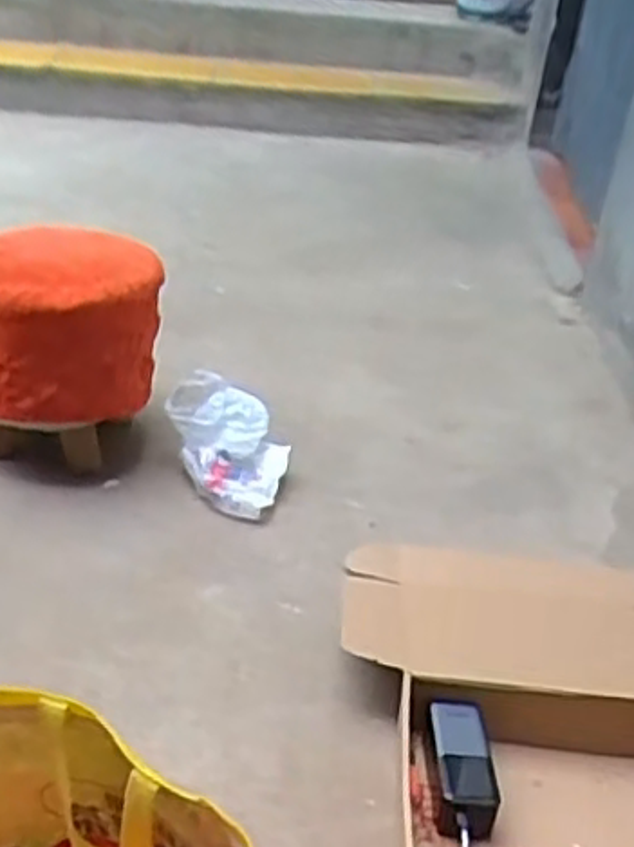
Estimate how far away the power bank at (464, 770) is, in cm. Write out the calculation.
Opposite edges: (460, 700), (471, 839)
True size ~ 13.5 cm
Apparent size = sqrt((471 - 460)**2 + (839 - 700)**2) = 139 px
Focal length ~ 1030 px
Depth = focal length * true size / apparent size = 1030 * 13.5 / 139 = 100.0 cm
